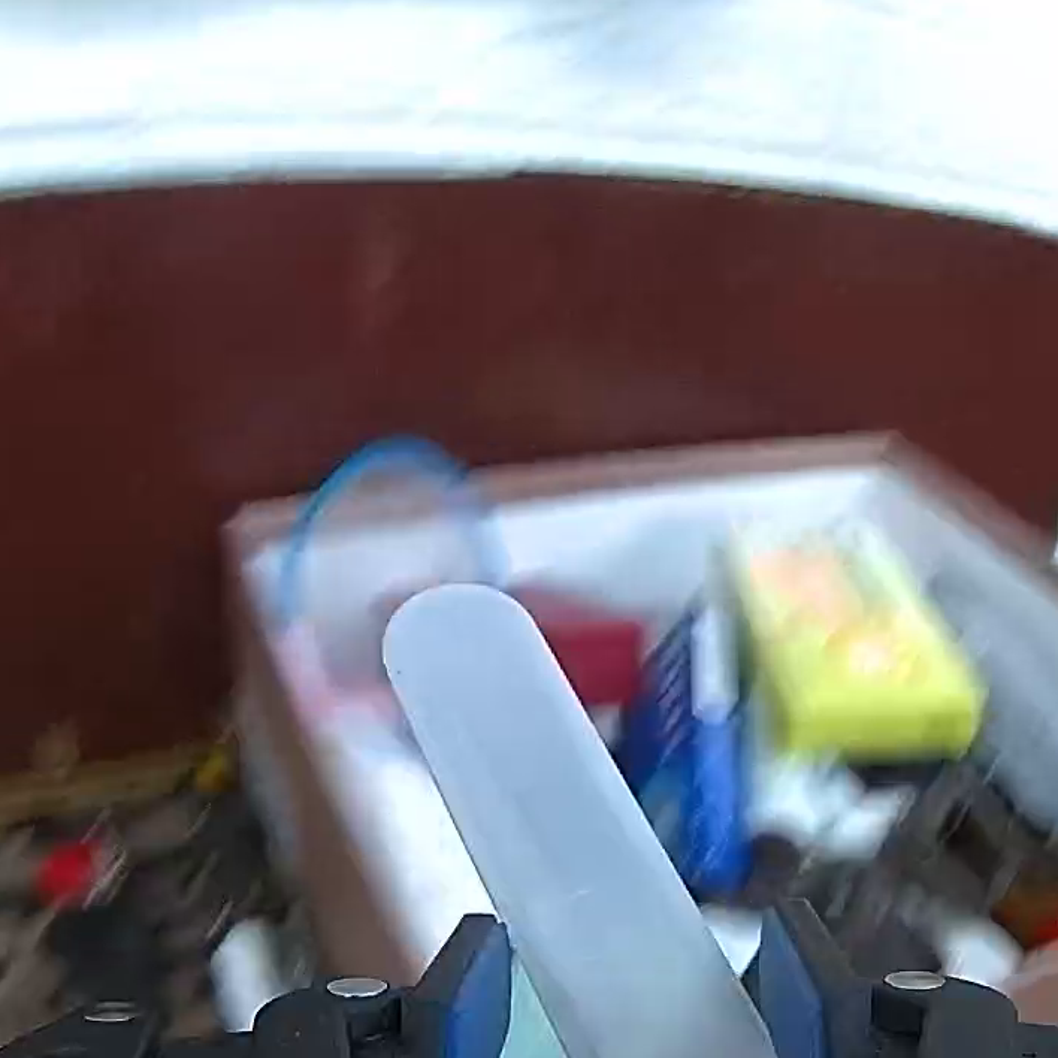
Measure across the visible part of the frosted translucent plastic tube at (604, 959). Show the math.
Physical span: about 2.4 cm
Edges: (540, 996), (696, 907)
Span in pixels = sqrt((696 - 540)^2 + (996 - 907)^2) = 180 px
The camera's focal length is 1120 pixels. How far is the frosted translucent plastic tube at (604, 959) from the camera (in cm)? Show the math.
Distance from the camera = focal length * physical span / span in pixels = 1120 * 2.4 / 180 = 14.9 cm
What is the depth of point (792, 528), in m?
0.493
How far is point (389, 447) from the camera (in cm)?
39.6
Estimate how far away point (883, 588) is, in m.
0.394
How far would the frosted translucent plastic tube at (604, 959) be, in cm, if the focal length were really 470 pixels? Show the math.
Distance from the camera = focal length * physical span / span in pixels = 470 * 2.4 / 180 = 6.3 cm
